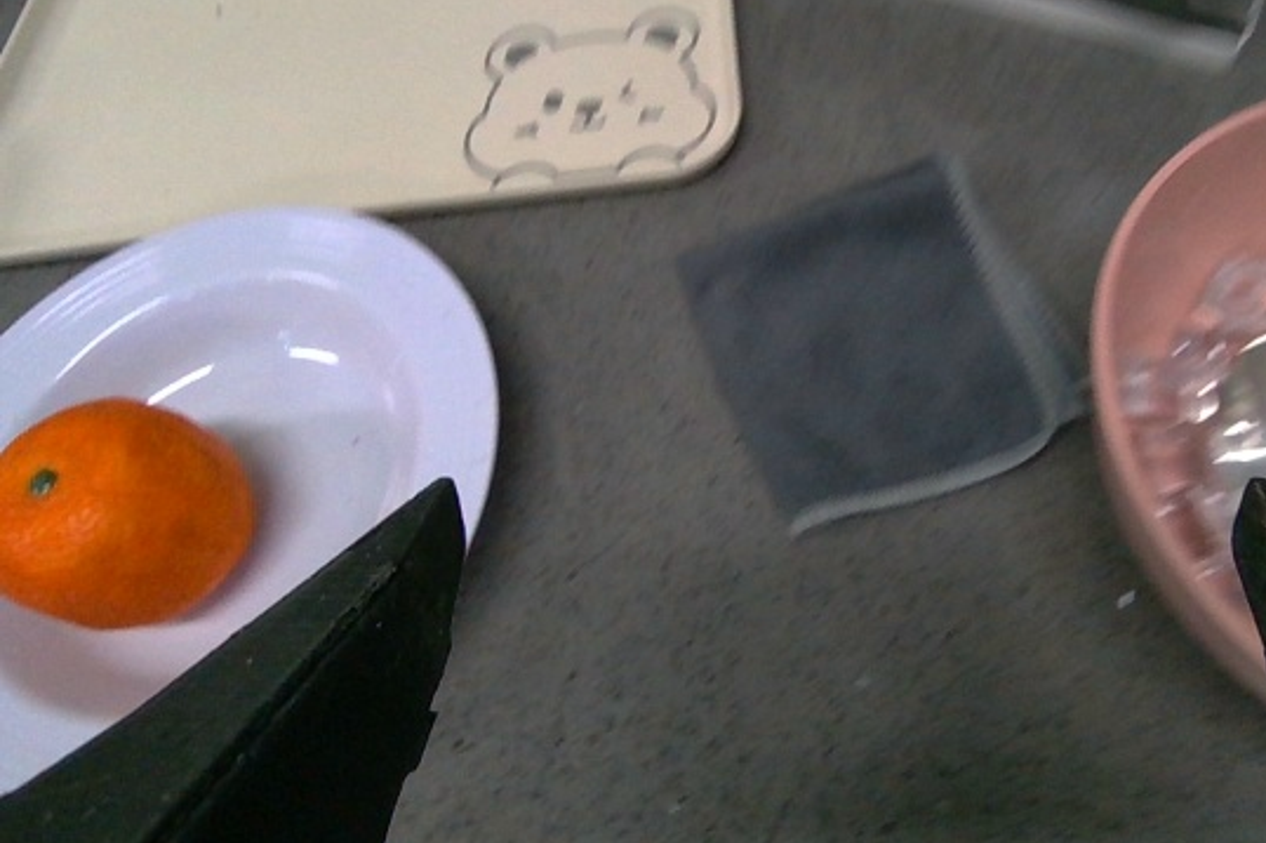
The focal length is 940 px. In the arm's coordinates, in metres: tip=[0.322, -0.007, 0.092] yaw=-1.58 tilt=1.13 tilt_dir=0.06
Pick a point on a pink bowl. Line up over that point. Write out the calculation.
Pink bowl: at (1210, 217)
Going straight down, the gripper lands at: (876, 783)
Offset right in the picture ≈ 0.115 m
Offset up in the picture ≈ 0.150 m
Picture right, in the arm's axes = (cos(yaw), sin(yaw)) = (cos(-1.58), sin(-1.58)) = (-0.009, -1.000)
Picture up, in the arm's axes = (-sin(yaw), cos(yaw)) = (1.000, -0.009)
Move = offset right × picture right + offset up × picture up = 0.115 × (-0.009, -1.000) + 0.150 × (1.000, -0.009) = (0.149, -0.116) m
Target = tip + move = (0.322, -0.007) + (0.149, -0.116) = (0.471, -0.123) m
Length of the move = √(0.149² + (-0.116)²) = 0.189 m
Lined up already (within 0.02 m)? 0.189 ≥ 0.02, so no
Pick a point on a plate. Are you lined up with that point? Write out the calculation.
Plate: at (391, 366)
Going straight down, the gripper lands at: (876, 783)
Offset right in the picture ≈ -0.173 m
Offset up in the picture ≈ 0.138 m
Picture right, in the arm's axes = (cos(yaw), sin(yaw)) = (cos(-1.58), sin(-1.58)) = (-0.009, -1.000)
Picture up, in the arm's axes = (-sin(yaw), cos(yaw)) = (1.000, -0.009)
Move = offset right × picture right + offset up × picture up = -0.173 × (-0.009, -1.000) + 0.138 × (1.000, -0.009) = (0.140, 0.172) m
Target = tip + move = (0.322, -0.007) + (0.140, 0.172) = (0.462, 0.165) m
Length of the move = √(0.140² + 0.172²) = 0.222 m
Lined up (within 0.02 m)? 0.222 ≥ 0.02, so no
